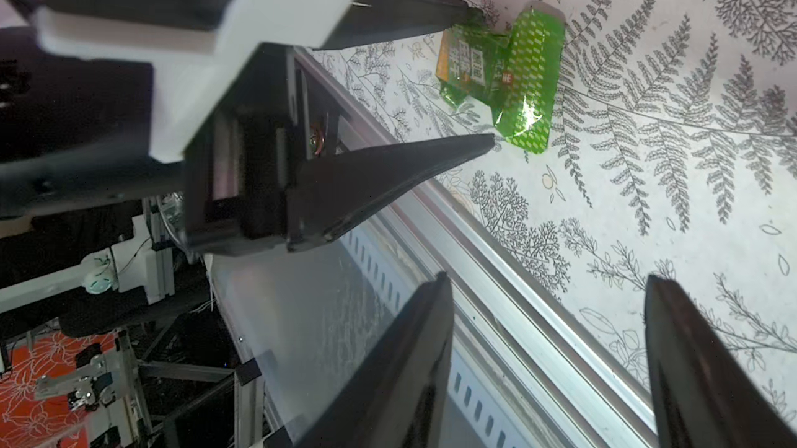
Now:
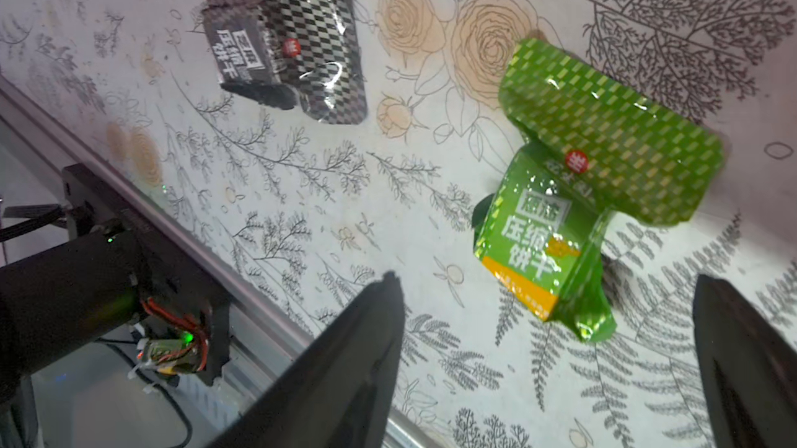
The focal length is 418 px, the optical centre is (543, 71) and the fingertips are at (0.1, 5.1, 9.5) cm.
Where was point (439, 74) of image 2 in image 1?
out of view
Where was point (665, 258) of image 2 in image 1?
[608, 27]
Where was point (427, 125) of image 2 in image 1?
out of view
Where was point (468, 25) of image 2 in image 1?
out of view
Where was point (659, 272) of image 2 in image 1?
[604, 39]
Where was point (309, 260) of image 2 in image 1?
[392, 71]
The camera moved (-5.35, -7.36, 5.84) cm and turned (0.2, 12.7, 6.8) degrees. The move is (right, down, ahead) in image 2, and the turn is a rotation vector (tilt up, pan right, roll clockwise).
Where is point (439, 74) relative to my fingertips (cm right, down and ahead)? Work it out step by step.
Same point in image 1: out of view, so can't triangulate
Depth ≈ 15.9 cm
Right of the camera = (x − centre x) × depth / focal length = (439 − 543) × 15.9 / 418 = -4.0 cm
Down from the camera = (y − centre y) × depth / focal length = (74 − 71) × 15.9 / 418 = 0.1 cm
From the fingertips = (right, down, depth) − fingertips = (-4.0, 0.1, 15.9) − (0.1, 5.1, 9.5) = (-4.1, -5.0, 6.4) cm
Between the fingers? no
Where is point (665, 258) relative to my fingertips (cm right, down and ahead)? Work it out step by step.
Same point in image 1: (608, 27)
Lens distortion: small
With the camera's turn undone = (608, 27) rotated by (-0.2, -12.7, -6.8) degrees = (509, 27)
Parallax in y = 27 − 258 = -231 px
Pixels from centre = 27 − 71 = -44 px
Depth = (focal length × move down − pixels from centre × move ahead) / parallax = (418 × (-7.36) − (-44) × 5.84) / (-231) = (-3076.48 − (-256.96)) / (-231) = -2819.52 / (-231) = 12.2 cm
Right of the camera ≈ 3.6 cm
Down from the camera ≈ 5.1 cm
From the fingertips = (right, down, depth) − fingertips = (3.6, 5.1, 12.2) − (0.1, 5.1, 9.5) = (3.5, 0.0, 2.7) cm
Between the fingers? no
